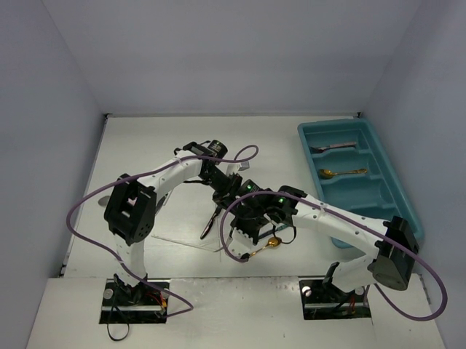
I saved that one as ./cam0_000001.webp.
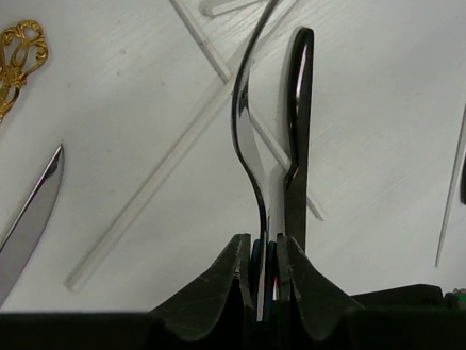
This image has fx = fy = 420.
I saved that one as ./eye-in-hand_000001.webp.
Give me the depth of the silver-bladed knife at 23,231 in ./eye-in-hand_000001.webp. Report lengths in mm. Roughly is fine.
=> 239 millimeters
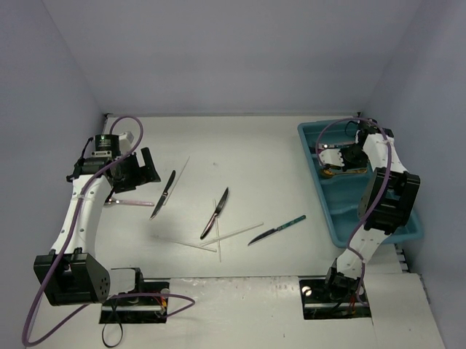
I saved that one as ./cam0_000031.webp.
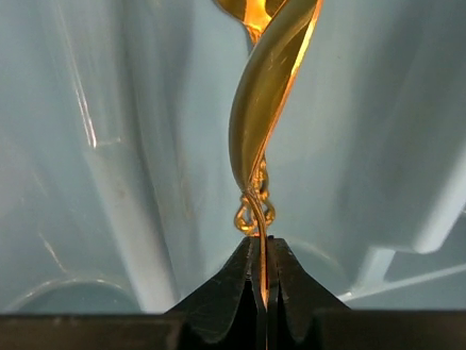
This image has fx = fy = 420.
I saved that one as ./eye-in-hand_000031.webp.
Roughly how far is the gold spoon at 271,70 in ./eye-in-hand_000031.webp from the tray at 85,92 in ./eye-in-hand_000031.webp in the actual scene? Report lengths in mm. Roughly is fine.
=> 46 millimeters
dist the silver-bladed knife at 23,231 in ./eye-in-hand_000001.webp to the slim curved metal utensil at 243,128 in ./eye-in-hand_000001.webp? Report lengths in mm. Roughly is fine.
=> 143 millimeters
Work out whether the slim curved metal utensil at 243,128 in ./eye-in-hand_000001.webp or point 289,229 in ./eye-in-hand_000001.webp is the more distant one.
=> point 289,229 in ./eye-in-hand_000001.webp
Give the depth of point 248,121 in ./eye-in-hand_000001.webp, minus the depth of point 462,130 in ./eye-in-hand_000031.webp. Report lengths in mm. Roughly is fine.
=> 132 millimeters
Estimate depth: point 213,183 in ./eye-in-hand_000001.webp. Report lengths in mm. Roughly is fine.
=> 284 millimeters
